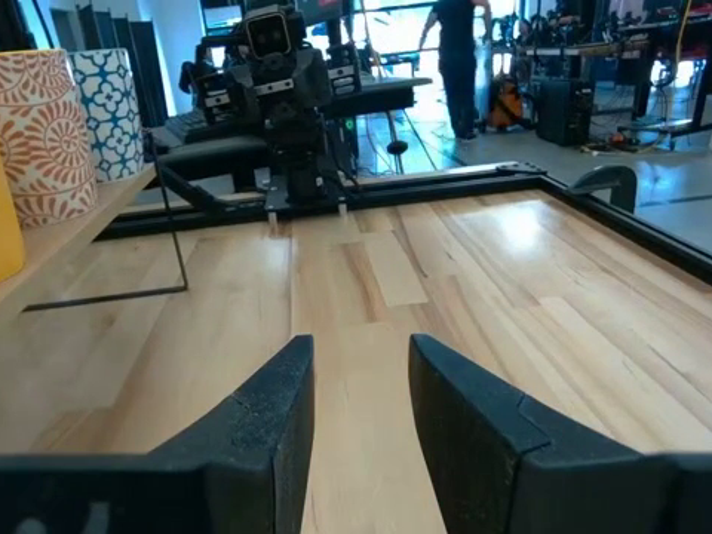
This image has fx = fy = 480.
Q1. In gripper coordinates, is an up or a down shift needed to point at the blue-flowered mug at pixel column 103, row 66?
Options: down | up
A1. up

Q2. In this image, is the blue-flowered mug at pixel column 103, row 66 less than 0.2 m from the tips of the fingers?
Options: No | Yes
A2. No

